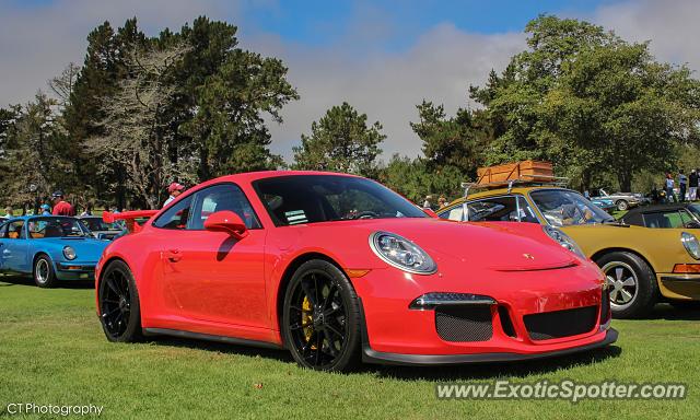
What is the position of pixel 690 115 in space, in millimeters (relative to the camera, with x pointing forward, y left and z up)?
(42438, -21089, 5856)

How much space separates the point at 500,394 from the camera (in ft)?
12.1

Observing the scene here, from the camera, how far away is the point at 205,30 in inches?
2276

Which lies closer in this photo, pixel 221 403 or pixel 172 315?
pixel 221 403

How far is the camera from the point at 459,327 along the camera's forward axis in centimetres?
398

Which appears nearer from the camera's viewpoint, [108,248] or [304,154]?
[108,248]

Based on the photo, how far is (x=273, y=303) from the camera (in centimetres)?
468

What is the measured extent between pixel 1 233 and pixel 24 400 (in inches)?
491

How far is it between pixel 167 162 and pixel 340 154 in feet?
54.3

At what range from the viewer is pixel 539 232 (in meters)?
5.32

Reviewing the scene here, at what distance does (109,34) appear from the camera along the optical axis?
58.5 meters

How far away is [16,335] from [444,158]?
53.7 m

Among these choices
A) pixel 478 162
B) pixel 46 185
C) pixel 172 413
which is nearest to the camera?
pixel 172 413

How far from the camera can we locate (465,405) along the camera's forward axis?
351 cm

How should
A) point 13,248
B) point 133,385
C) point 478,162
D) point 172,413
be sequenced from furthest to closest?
point 478,162 → point 13,248 → point 133,385 → point 172,413

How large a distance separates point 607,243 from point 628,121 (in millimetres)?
38256

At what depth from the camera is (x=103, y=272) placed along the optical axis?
6.42 metres

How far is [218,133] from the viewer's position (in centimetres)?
5328

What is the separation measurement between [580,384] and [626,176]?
154 feet

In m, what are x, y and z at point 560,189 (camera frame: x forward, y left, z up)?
(8.89, -2.73, 0.26)

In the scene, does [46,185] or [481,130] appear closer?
[481,130]

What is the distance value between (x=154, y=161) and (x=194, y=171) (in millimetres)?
3302

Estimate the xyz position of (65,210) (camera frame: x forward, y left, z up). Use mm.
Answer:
(16859, 7006, -13)
